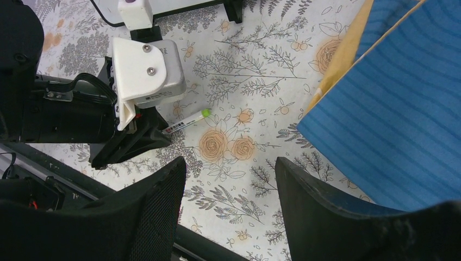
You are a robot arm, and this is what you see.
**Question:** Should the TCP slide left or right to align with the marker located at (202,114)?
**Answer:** left

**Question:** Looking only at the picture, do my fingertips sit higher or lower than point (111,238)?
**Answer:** higher

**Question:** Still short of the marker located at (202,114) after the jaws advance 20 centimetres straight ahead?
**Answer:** no

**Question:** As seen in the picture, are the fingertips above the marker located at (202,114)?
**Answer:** no

